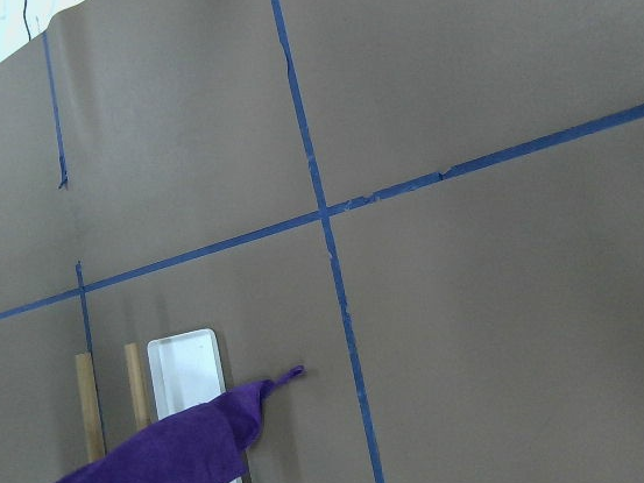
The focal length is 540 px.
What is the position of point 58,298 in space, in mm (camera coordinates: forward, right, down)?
(782, -386, 84)

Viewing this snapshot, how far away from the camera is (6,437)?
2.769ft

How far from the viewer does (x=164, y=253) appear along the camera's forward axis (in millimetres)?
677

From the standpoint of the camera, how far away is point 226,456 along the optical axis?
554 millimetres

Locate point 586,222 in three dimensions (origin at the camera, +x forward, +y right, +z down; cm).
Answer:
(44.4, 21.5, -1.5)

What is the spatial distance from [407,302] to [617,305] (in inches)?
6.91

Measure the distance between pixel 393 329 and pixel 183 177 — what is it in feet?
1.06

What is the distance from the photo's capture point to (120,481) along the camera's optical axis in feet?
1.59

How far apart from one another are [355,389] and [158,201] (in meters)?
0.34

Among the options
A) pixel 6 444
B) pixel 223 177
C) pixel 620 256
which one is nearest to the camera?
pixel 620 256

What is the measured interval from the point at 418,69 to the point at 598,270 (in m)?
0.24

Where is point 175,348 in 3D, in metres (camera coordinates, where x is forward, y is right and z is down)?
(0.664, -0.182, 0.133)

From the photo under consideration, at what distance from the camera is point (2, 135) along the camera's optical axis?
0.86m

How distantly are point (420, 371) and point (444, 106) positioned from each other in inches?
9.83

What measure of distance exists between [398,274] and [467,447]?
167 mm

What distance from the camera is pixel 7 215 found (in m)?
0.85

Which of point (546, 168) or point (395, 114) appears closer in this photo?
point (546, 168)

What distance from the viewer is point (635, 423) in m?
0.43

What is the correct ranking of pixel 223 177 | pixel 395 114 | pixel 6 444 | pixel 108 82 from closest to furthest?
pixel 395 114
pixel 223 177
pixel 108 82
pixel 6 444

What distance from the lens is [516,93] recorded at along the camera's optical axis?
1.546 feet

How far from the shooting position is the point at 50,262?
2.598 feet

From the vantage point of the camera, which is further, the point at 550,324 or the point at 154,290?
the point at 154,290

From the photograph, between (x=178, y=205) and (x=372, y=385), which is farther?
(x=178, y=205)
